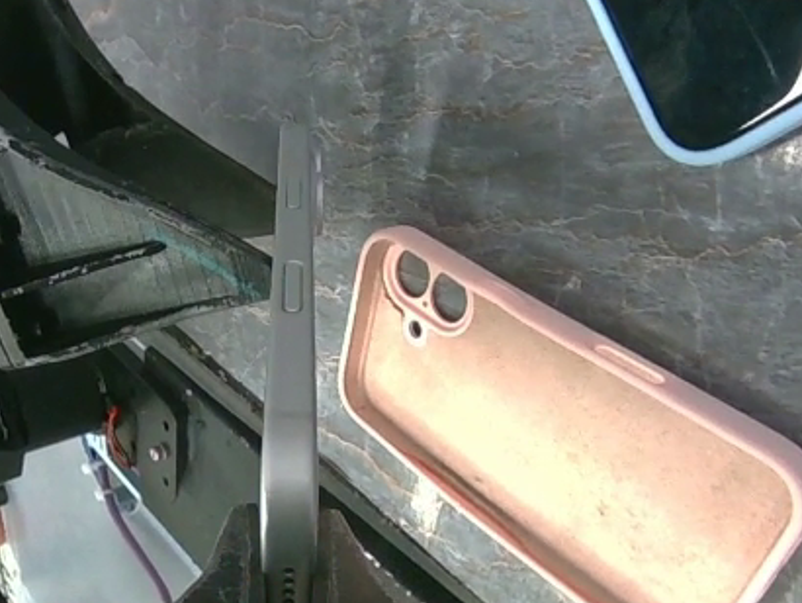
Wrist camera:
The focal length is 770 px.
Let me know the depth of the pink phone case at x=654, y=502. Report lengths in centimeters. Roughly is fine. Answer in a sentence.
The pink phone case at x=654, y=502 is at a depth of 21 centimeters.
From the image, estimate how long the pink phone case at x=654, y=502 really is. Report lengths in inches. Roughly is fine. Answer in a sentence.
The true length of the pink phone case at x=654, y=502, not its pixel size, is 6 inches.
